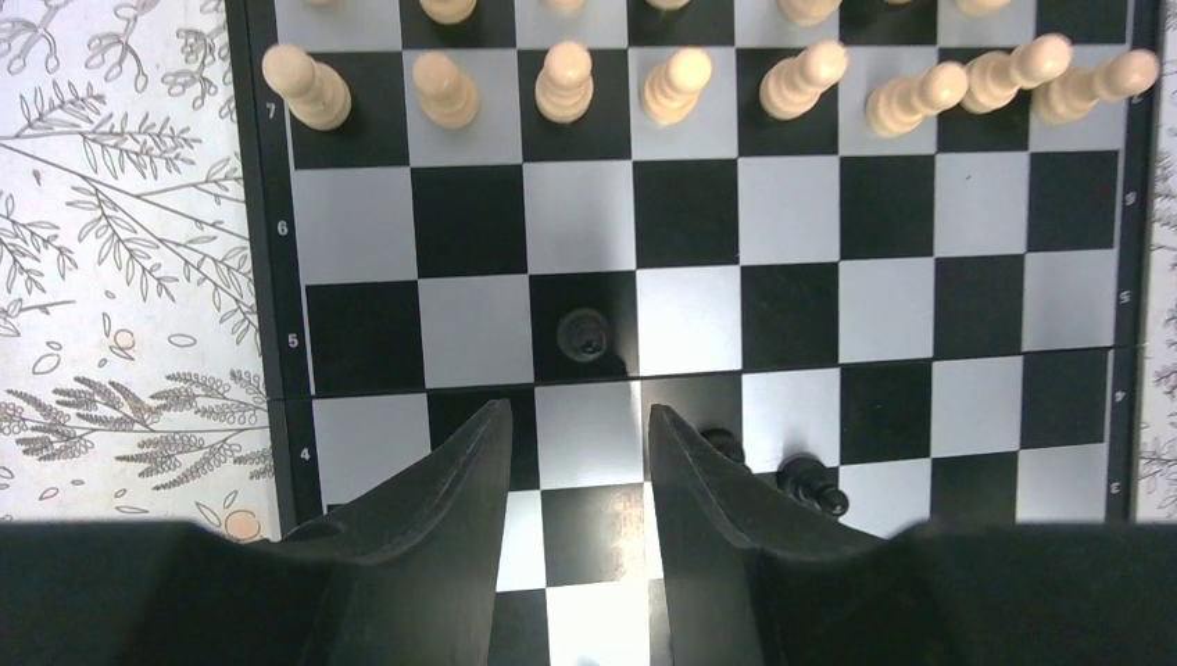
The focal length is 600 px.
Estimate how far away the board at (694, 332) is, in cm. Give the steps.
Real size ≈ 27.6 cm
Edges: (263, 332), (1137, 332)
Apparent size = 1137 - 263 = 874 px
Distance from the camera = focal length · real size / apparent size = 600 · 27.6 / 874 = 18.9 cm
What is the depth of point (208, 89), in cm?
17.5
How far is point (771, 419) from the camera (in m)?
0.186
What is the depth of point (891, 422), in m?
0.190
